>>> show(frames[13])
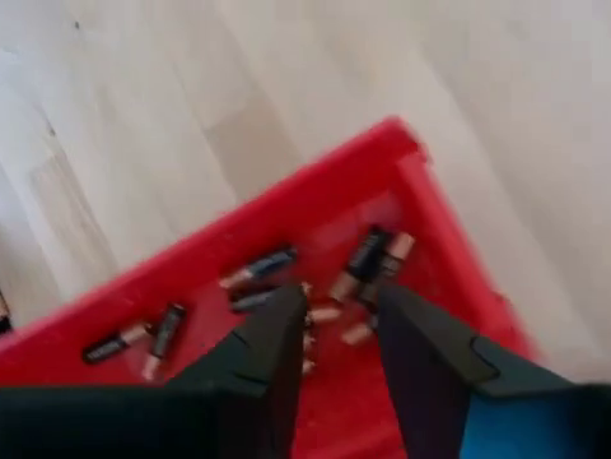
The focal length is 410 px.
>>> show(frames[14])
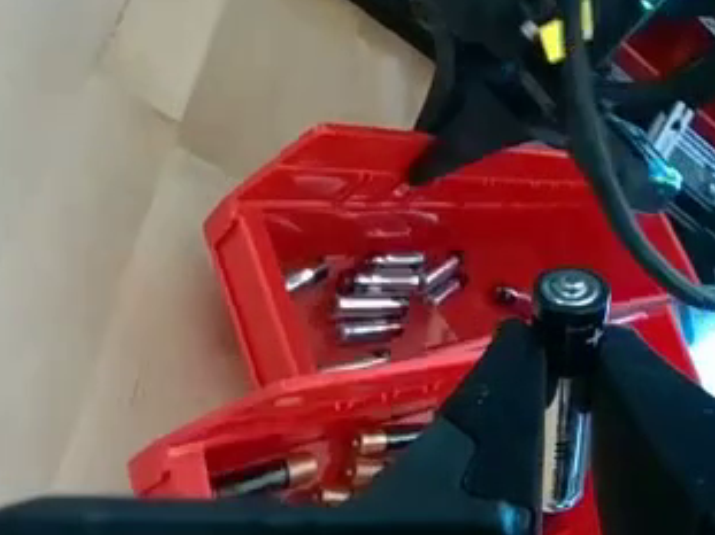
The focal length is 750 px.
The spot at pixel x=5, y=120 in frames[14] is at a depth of 341 mm.
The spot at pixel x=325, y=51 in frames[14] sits 500 mm from the camera.
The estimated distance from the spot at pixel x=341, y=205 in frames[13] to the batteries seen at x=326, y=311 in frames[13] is 62 mm.
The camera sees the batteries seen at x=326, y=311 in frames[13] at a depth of 242 mm.
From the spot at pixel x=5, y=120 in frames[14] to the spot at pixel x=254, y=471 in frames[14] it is 184 mm.
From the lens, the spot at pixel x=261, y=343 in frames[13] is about 69 mm away.
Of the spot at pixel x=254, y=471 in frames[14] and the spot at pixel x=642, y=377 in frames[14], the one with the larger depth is the spot at pixel x=254, y=471 in frames[14].
